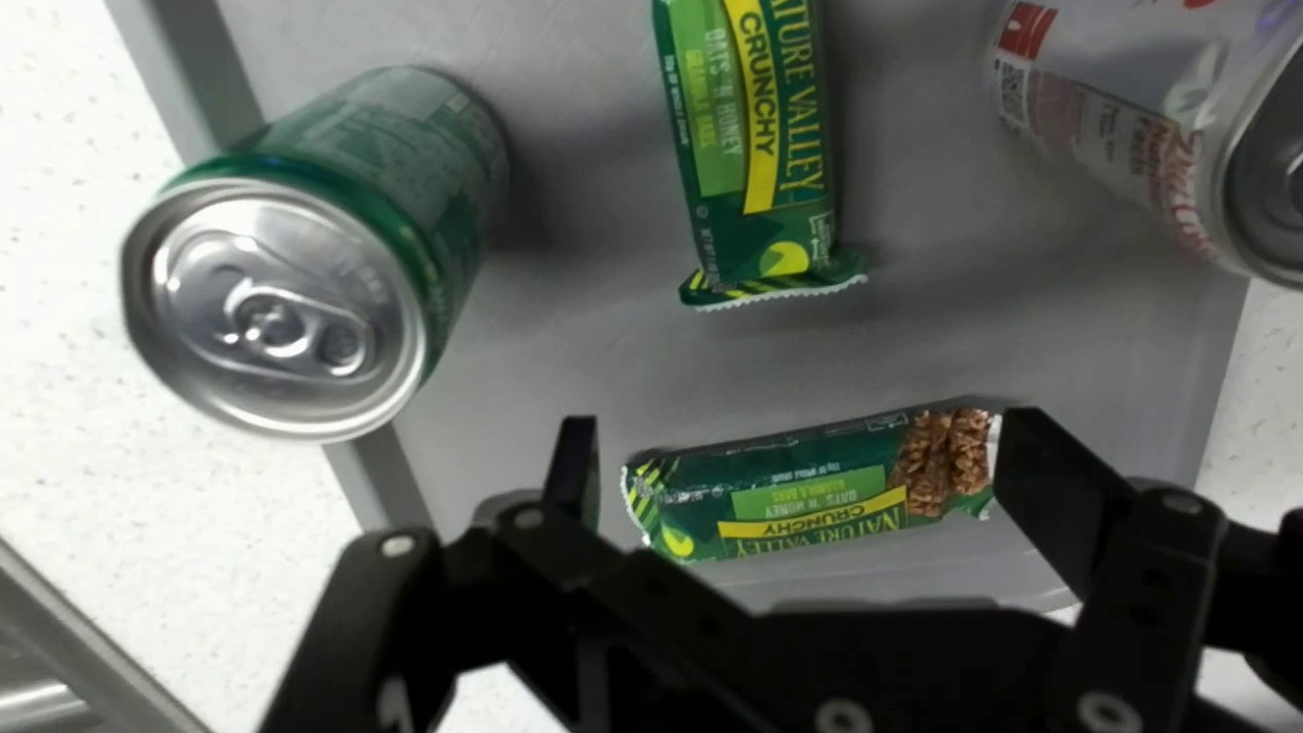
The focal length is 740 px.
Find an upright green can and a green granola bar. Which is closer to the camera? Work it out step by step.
Upright green can: at (317, 245), depth ≈ 12.9 cm
Green granola bar: at (775, 499), depth ≈ 25.7 cm
Compare the depths: 12.9 < 25.7
Closer to the camera: upright green can
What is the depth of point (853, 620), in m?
0.09
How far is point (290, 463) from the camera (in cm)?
28.8
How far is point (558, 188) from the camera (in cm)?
22.9
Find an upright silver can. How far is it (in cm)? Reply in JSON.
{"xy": [1149, 122], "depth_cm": 13.2}
